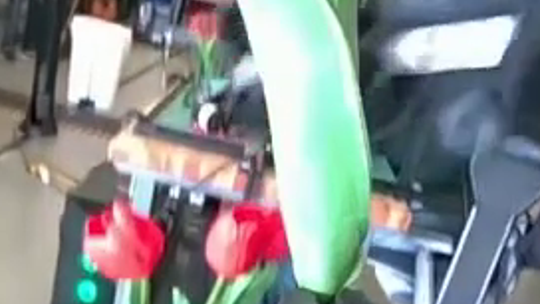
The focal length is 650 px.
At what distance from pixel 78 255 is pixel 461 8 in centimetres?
213.7

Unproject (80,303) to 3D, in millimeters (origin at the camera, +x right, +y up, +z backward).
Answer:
(-668, -532, -2222)

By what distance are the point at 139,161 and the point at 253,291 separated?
1.224 metres

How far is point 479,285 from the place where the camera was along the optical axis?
529 mm

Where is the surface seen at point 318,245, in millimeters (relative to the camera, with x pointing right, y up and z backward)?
(8, -15, -99)

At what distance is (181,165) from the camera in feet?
5.303

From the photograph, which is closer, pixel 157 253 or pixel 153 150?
pixel 157 253

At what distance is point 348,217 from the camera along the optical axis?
99mm

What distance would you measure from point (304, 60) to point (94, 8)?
5.424 metres

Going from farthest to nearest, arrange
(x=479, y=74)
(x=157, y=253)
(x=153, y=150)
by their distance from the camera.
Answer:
(x=153, y=150) > (x=157, y=253) > (x=479, y=74)

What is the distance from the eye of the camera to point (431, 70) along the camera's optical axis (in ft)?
0.733

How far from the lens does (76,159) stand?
384.1 centimetres

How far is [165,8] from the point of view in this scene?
517.6cm

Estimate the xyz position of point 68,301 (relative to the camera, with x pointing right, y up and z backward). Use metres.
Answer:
(-0.712, -0.526, -2.228)

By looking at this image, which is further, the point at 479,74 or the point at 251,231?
the point at 251,231

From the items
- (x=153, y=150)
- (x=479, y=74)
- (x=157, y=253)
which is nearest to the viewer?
(x=479, y=74)

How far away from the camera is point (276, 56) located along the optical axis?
96 millimetres

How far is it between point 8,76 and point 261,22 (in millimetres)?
5441

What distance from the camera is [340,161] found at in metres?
0.097

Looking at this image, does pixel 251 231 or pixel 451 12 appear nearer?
pixel 451 12

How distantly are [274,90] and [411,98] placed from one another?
0.142 meters

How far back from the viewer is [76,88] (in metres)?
4.714
